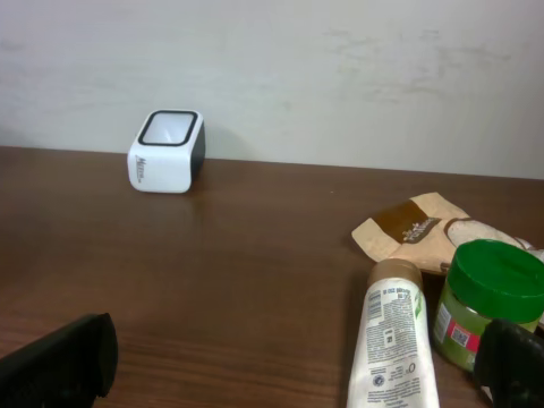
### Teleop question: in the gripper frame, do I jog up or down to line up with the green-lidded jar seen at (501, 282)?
down

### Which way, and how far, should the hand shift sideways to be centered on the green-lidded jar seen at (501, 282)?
right: 14.5 centimeters

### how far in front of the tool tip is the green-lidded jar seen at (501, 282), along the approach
roughly 13.6 centimeters

